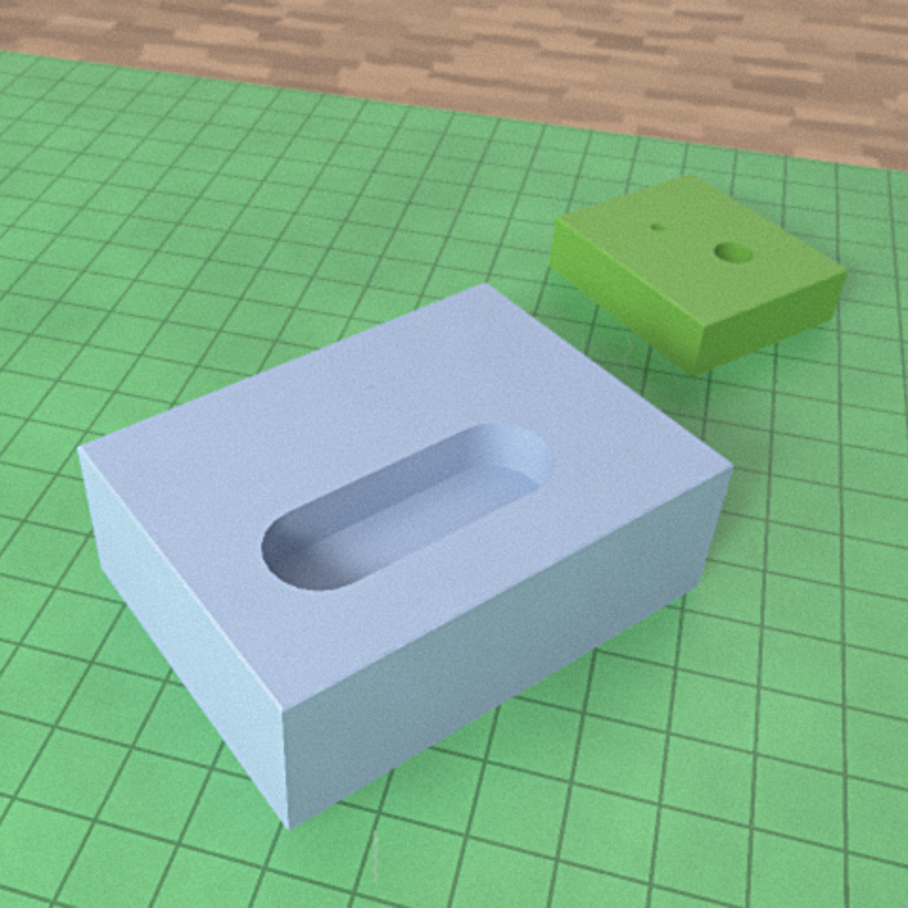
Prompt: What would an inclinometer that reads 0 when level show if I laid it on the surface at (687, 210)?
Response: 0°

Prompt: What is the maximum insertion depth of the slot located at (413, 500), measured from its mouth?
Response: 1.3 cm

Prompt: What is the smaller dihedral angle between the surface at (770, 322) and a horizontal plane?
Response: 90°

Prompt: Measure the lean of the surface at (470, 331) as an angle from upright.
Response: 90°

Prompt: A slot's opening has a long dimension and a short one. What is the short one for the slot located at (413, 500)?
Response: 2.3 cm

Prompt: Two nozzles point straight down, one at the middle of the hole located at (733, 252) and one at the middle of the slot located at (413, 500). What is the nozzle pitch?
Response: 16.1 cm

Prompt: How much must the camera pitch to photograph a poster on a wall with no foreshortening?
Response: 42°

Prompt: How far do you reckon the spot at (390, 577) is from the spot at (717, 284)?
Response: 16.4 cm

